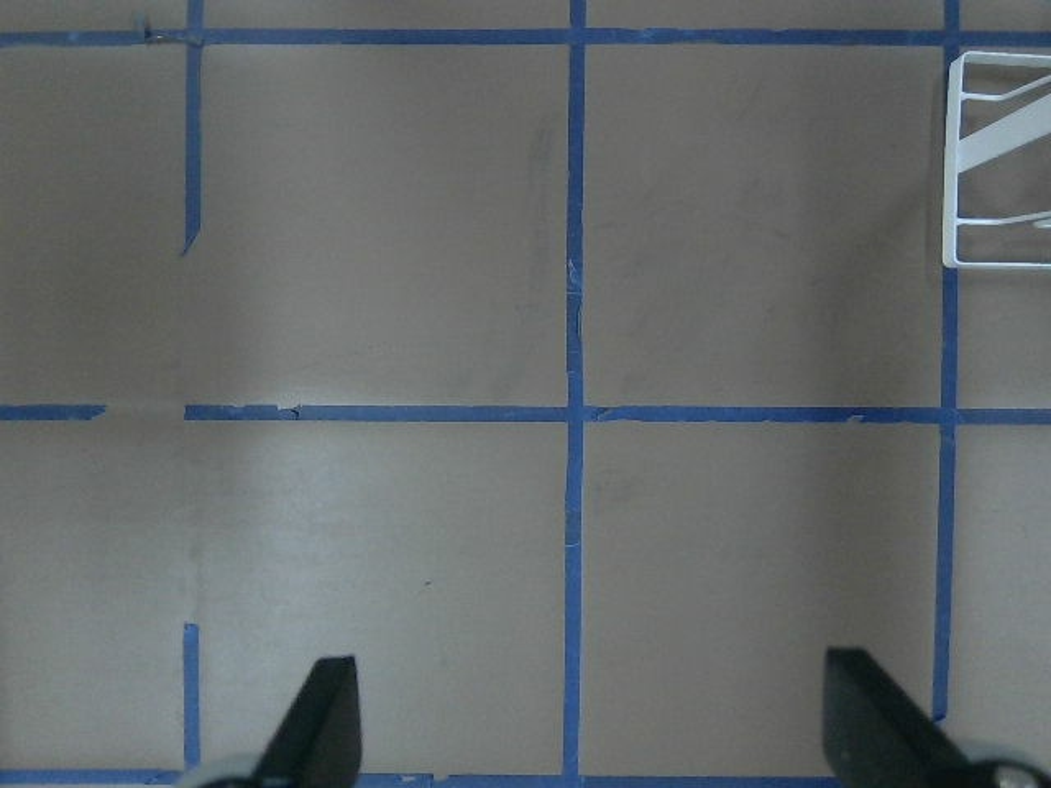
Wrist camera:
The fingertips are 32.8 cm off the work surface.
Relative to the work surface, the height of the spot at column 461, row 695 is 0.0 cm.
